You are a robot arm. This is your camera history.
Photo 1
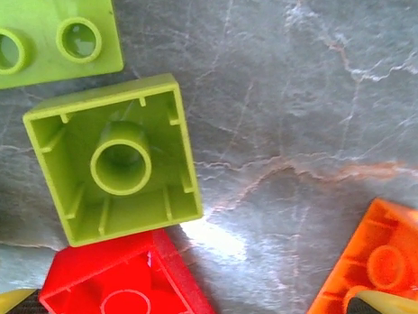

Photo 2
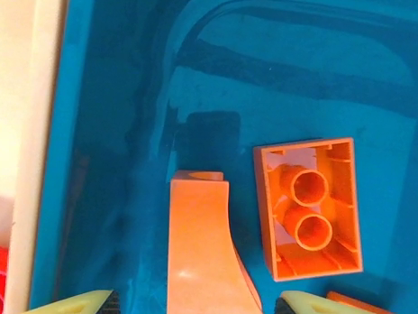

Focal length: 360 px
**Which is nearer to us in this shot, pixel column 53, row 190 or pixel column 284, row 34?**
Pixel column 53, row 190

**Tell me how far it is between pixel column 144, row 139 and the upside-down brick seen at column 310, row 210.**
About 3 inches

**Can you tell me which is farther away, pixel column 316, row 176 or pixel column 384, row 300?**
Pixel column 384, row 300

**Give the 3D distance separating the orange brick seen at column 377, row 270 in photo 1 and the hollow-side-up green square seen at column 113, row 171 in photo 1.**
About 3 inches

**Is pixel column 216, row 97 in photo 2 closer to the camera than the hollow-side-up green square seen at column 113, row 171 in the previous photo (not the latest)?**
No

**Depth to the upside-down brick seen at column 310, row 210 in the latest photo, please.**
About 5 inches

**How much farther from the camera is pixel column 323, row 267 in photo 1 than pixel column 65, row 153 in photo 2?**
2 inches

